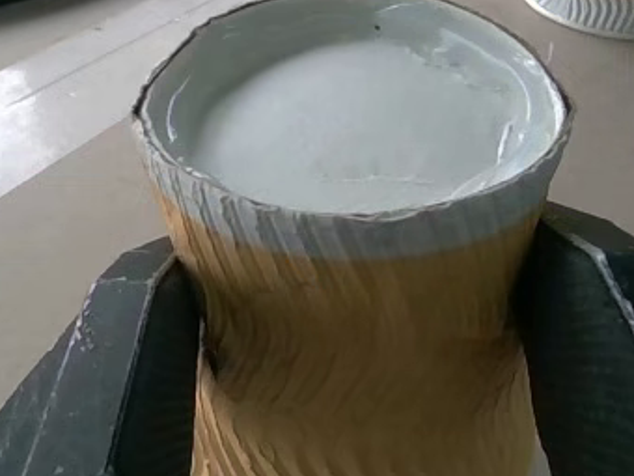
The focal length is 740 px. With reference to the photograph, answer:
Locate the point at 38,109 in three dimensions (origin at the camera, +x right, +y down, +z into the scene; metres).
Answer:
(-0.091, -0.042, 0.237)

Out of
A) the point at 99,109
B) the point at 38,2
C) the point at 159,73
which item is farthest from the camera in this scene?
the point at 38,2

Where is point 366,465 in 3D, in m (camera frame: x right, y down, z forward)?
(0.006, 0.029, 0.096)

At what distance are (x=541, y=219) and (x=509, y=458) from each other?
0.120ft

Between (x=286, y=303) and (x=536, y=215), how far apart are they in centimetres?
3.2

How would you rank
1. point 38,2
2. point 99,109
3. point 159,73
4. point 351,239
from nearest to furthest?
point 351,239 < point 159,73 < point 99,109 < point 38,2

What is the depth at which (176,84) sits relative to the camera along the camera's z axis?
0.323 ft

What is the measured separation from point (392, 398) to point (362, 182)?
0.03m

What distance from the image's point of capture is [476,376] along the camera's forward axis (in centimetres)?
9.4

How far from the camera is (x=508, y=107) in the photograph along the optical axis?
0.10m

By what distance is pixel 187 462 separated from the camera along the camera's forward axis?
88 mm

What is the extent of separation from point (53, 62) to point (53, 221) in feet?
0.28

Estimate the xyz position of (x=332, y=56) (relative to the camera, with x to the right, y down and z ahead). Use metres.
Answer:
(0.002, -0.027, 0.109)

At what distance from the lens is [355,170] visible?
0.293 feet

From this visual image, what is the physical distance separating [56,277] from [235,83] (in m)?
0.10

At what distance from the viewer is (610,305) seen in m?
0.07

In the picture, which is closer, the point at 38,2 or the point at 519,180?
the point at 519,180

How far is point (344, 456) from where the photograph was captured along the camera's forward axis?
0.10m

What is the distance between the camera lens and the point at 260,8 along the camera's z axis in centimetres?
10.8

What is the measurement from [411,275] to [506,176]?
0.02 meters

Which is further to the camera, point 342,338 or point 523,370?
point 523,370

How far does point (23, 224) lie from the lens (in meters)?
0.20

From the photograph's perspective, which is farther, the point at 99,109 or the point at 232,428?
the point at 99,109
